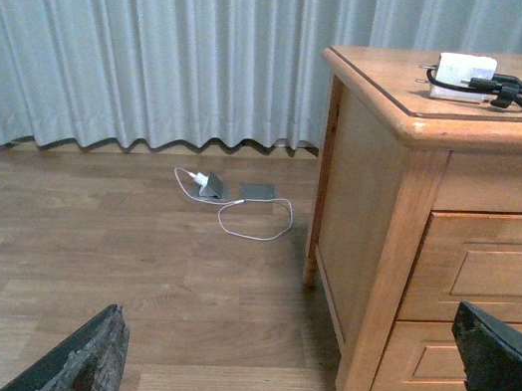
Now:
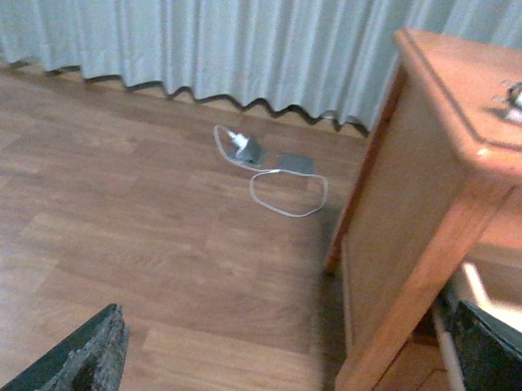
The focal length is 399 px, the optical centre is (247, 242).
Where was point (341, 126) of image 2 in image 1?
[294, 151]
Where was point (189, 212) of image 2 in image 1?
[163, 253]
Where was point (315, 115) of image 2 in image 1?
[268, 145]
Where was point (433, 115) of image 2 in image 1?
[369, 106]
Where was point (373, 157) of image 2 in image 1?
[327, 166]
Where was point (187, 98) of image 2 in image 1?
[143, 149]
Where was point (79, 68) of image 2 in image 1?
[32, 137]
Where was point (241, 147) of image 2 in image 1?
[203, 185]
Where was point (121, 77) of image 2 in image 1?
[75, 139]
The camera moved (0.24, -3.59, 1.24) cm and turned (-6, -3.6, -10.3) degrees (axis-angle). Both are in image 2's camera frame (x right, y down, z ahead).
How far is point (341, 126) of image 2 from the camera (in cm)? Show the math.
Match in image 1: (294, 151)
Lens distortion: small
Without the rotation = (294, 151) rotated by (6, 3.6, 10.3) degrees = (341, 117)
Disparity in y = 117 - 126 = -9 px, too small to triangulate
Depth ≈ 165.3 cm
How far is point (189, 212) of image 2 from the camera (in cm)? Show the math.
Match in image 1: (163, 253)
Lens distortion: small
Without the rotation = (163, 253) rotated by (6, 3.6, 10.3) degrees = (192, 199)
Disparity in y = 199 - 212 = -13 px
Pixels from centre = 199 - 242 = -43 px
Depth = (focal length × move down - pixels from centre × move ahead) / disparity = (399 × (-3.59) - (-43) × 1.24) / (-13) = (-1432.41 - (-53.32)) / (-13) = -1379.09 / (-13) = 106.1 cm
